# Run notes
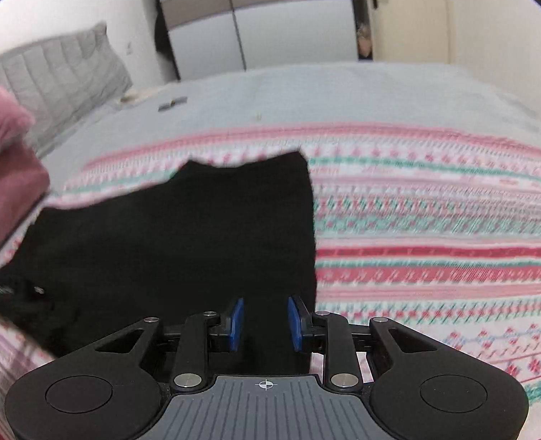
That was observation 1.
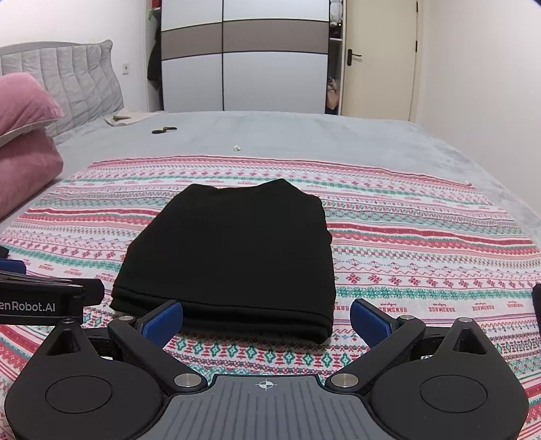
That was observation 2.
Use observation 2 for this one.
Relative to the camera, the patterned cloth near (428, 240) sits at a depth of 36.8 cm.
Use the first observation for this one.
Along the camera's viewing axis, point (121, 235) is 28.2 cm out.
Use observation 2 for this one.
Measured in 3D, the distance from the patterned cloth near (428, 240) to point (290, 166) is 36.2 cm.
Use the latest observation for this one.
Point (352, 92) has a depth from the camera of 229.6 cm.
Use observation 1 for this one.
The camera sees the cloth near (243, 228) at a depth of 25.4 cm.
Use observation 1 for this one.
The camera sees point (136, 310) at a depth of 19.1 cm.
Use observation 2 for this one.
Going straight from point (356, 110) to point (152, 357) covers 270.1 cm.
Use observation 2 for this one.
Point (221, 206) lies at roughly 41.1 cm from the camera.
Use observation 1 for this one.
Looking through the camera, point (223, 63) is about 185.2 cm away.
